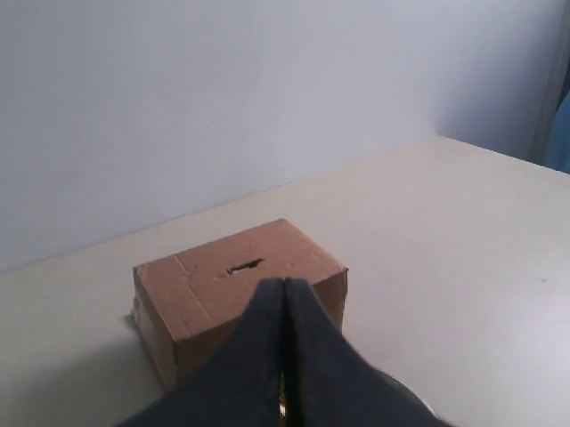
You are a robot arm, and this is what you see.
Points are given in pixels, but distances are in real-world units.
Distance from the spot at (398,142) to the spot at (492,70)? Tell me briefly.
Close to 0.336 metres.
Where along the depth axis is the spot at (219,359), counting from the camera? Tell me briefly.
Looks like 0.077 metres.
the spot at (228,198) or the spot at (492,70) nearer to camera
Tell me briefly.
The spot at (228,198), by the look of it.
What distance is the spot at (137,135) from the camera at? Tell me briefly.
The depth is 0.667 metres.
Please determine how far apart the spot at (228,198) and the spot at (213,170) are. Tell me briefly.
Roughly 0.070 metres in a straight line.
